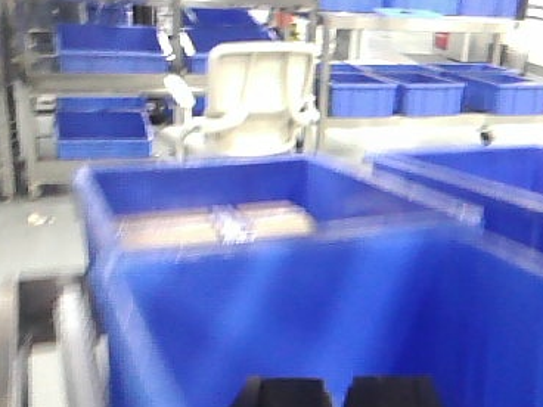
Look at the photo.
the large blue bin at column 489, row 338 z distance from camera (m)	0.61
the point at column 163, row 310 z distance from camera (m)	0.58
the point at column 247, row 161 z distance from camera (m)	1.06
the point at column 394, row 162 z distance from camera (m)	1.05
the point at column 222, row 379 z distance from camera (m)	0.61
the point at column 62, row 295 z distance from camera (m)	0.92
